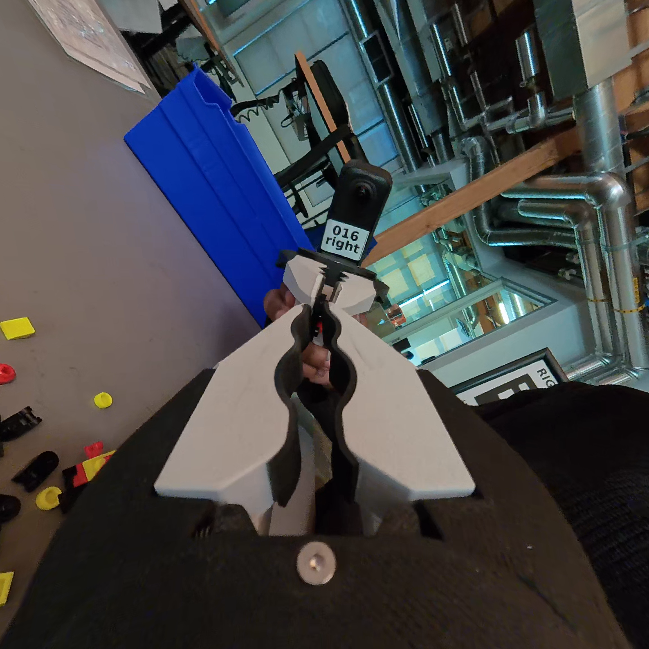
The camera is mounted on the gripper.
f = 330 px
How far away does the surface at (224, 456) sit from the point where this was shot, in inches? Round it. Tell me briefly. Looks like 3 inches.
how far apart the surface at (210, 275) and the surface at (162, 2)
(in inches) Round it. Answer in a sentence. That's roughly 212 inches.
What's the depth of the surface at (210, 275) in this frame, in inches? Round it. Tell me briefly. Looks like 15 inches.
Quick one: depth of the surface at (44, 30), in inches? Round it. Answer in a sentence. It's about 12 inches away.
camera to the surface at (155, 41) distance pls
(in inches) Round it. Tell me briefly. Close to 130 inches.
